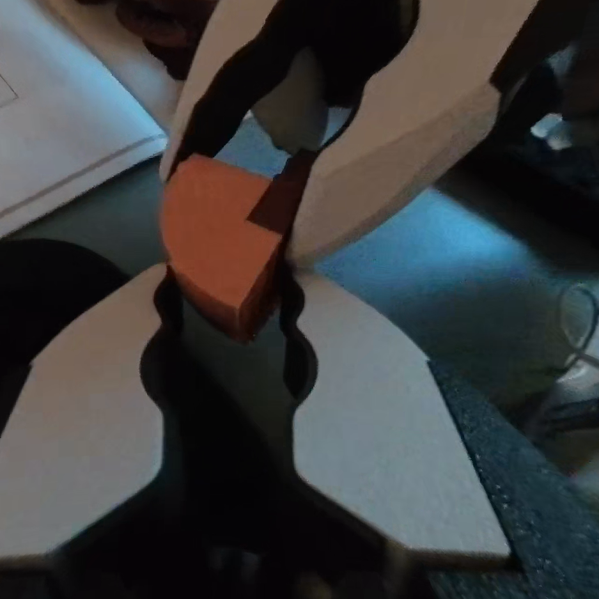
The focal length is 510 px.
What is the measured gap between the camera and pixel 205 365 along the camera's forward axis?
180 mm

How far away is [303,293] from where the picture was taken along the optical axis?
0.114m

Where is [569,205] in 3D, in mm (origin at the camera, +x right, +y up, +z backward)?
(137, 49, -297)

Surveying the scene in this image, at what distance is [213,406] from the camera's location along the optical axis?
16.1cm

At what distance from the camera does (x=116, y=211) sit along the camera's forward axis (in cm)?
19.2

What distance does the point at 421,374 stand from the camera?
94 mm

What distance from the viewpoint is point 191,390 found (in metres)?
0.160

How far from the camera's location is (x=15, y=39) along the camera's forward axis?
0.199 metres

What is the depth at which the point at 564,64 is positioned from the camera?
177mm

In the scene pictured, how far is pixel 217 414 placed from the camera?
16.1 centimetres

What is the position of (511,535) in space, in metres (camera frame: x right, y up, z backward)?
(0.025, -0.030, -0.069)
